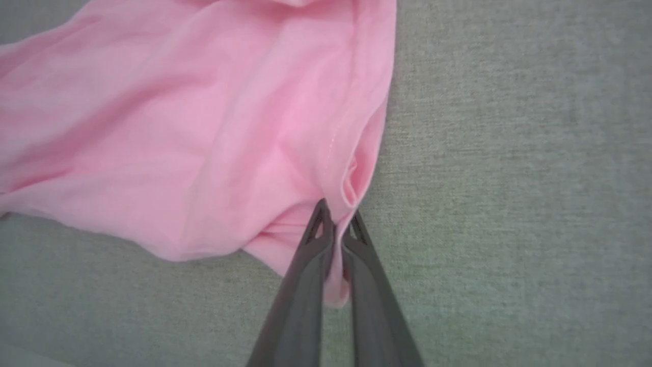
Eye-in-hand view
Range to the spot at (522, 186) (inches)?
3.8 in
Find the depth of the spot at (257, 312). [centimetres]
11.9 cm
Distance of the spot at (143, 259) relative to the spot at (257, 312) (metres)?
0.076 m
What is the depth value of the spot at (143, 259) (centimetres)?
13.9 cm
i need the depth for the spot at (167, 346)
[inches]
5.2 in
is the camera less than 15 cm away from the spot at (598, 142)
yes
